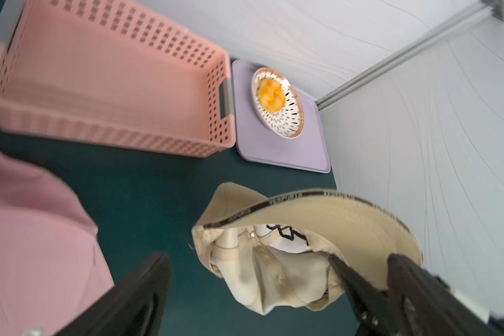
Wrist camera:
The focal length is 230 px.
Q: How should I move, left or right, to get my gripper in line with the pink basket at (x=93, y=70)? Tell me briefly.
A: Easy: left.
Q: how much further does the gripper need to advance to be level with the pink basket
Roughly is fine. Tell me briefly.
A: Around 307 millimeters forward.
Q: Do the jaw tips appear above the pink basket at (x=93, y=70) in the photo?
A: No.
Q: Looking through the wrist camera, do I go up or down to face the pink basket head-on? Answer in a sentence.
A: The gripper should go up.
